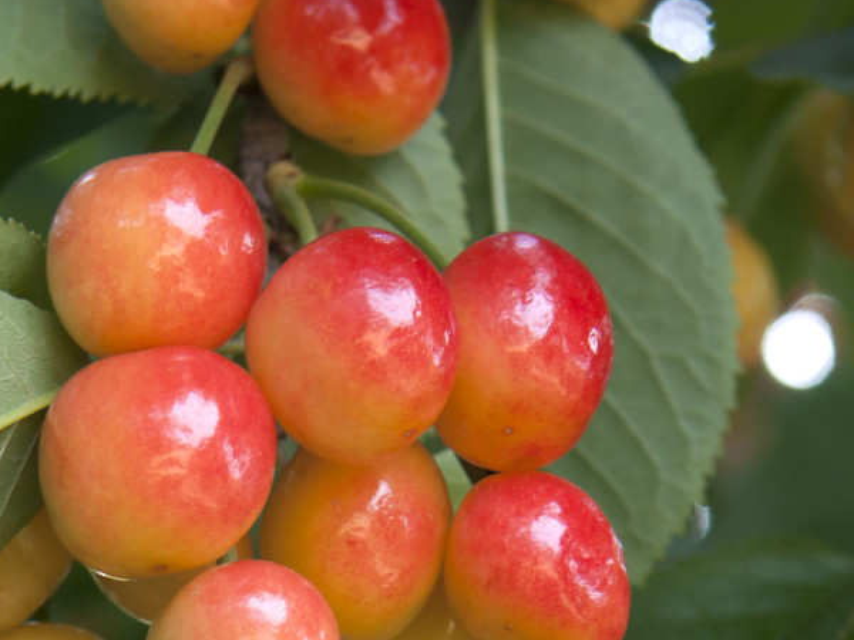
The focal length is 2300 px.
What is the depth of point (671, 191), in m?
0.288
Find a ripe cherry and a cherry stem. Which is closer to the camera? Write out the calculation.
Ripe cherry: at (155, 252), depth ≈ 21.1 cm
Cherry stem: at (372, 208), depth ≈ 23.5 cm
Comparison: 21.1 < 23.5
Closer to the camera: ripe cherry
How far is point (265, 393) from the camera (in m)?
0.215
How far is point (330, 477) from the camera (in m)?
0.217
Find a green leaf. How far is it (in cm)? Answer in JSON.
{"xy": [631, 241], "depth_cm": 28.7}
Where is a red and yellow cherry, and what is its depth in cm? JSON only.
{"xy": [524, 352], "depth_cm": 21.6}
